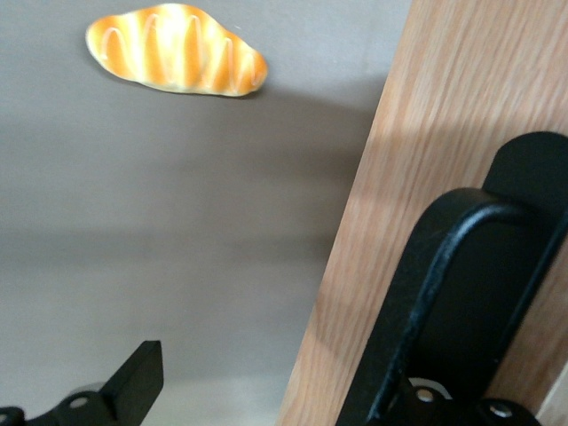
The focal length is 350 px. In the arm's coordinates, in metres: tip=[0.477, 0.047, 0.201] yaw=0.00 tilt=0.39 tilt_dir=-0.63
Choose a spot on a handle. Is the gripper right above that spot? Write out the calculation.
Handle: at (461, 284)
Spot straight below the gripper: (208, 198)
Error right in the picture ≈ 0.058 m
Error up in the picture ≈ 0.045 m, after correcting for the viewing angle (in raw pixels, the point is below the landing spot)
Picture right, in the arm's axes = (cos(yaw), sin(yaw)) = (cos(0.00), sin(0.00)) = (1.000, 0.000)
Picture up, in the arm's axes = (-sin(yaw), cos(yaw)) = (0.000, 1.000)
Move = error right * picture right + error up * picture up = 0.058 * (1.000, 0.000) + 0.045 * (0.000, 1.000) = (0.058, 0.045) m
Goal = tip + move = (0.477, 0.047) + (0.058, 0.045) = (0.535, 0.092) m
Length of the move = sqrt(0.058^2 + 0.045^2) = 0.073 m
Lined up (within 0.02 m)? 0.073 >= 0.02, so no
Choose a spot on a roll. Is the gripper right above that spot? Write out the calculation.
Roll: at (176, 50)
Spot straight below the gripper: (208, 198)
Error right in the picture ≈ -0.015 m
Error up in the picture ≈ 0.129 m
Picture right, in the arm's axes = (cos(yaw), sin(yaw)) = (cos(0.00), sin(0.00)) = (1.000, 0.000)
Picture up, in the arm's axes = (-sin(yaw), cos(yaw)) = (0.000, 1.000)
Move = error right * picture right + error up * picture up = -0.015 * (1.000, 0.000) + 0.129 * (0.000, 1.000) = (-0.015, 0.129) m
Goal = tip + move = (0.477, 0.047) + (-0.015, 0.129) = (0.462, 0.176) m
Length of the move = sqrt((-0.015)^2 + 0.129^2) = 0.130 m
Lined up (within 0.02 m)? 0.130 >= 0.02, so no
